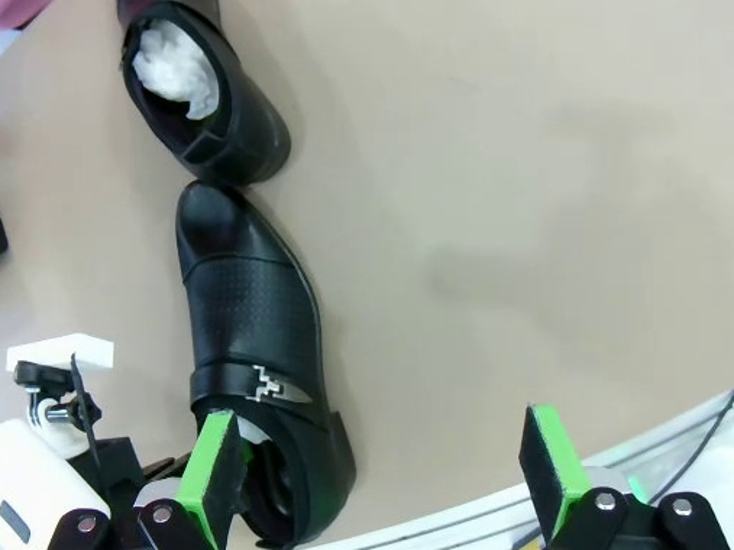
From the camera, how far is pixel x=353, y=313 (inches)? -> That's 15.4 inches.
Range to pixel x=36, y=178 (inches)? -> Roughly 17.7 inches.
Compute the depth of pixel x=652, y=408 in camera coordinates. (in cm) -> About 34.8 centimetres.
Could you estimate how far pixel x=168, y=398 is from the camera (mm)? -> 442 millimetres or so.
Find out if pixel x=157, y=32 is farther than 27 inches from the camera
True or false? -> False.
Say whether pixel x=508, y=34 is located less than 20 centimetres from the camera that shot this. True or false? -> False.
